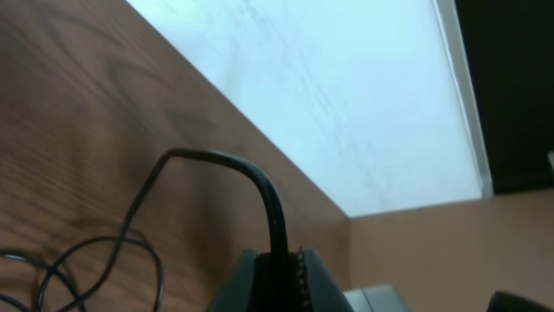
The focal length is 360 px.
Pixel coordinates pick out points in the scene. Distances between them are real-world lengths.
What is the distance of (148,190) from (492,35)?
1.086 m

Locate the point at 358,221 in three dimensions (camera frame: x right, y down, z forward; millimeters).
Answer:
(237, 189, 1046)

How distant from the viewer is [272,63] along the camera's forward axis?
55.2cm

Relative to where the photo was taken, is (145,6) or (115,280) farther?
(145,6)

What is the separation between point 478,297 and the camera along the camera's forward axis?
0.819m

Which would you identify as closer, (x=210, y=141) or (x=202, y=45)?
(x=202, y=45)

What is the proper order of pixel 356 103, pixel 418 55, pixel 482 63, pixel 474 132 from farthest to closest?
pixel 482 63, pixel 474 132, pixel 356 103, pixel 418 55

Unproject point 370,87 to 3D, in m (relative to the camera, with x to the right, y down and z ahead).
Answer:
(0.155, -0.112, 0.586)

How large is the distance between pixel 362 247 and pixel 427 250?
0.171 meters

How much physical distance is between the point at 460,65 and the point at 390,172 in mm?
333

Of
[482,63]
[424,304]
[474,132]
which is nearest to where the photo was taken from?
[474,132]

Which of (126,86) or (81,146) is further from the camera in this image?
(126,86)

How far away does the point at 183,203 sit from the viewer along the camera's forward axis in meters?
0.497

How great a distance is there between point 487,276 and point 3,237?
2.985 feet

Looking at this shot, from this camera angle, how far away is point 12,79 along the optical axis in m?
0.334

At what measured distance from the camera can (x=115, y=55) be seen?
440 millimetres

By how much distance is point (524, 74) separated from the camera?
0.986 m

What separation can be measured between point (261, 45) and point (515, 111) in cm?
82.6

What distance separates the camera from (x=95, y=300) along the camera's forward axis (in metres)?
0.366

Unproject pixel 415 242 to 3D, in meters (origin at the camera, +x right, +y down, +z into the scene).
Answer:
(0.362, 0.226, 0.943)

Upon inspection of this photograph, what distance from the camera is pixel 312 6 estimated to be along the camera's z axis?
0.460 m

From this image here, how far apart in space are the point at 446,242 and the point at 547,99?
0.484 metres

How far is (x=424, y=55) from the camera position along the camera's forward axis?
1.714ft
